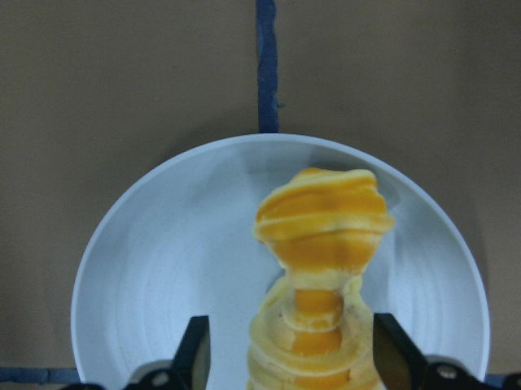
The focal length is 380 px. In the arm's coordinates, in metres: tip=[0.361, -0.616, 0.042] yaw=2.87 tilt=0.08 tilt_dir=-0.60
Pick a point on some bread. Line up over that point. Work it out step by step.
Bread: at (321, 244)
Spot straight below the gripper: (290, 331)
Gap right in the picture ≈ 0.013 m
Gap up in the picture ≈ 0.038 m
Picture right, in the arm's axes = (cos(yaw), sin(yaw)) = (cos(2.87), sin(2.87)) = (-0.963, 0.268)
Picture up, in the arm's axes = (-sin(yaw), cos(yaw)) = (-0.268, -0.963)
Move = gap right × picture right + gap up × picture up = 0.013 × (-0.963, 0.268) + 0.038 × (-0.268, -0.963) = (-0.023, -0.033) m
Goal = tip + move = (0.361, -0.616) + (-0.023, -0.033) = (0.338, -0.649) m
Distance to move = √((-0.023)² + (-0.033)²) = 0.040 m
Lined up already (within 0.02 m)? 0.040 ≥ 0.02, so no
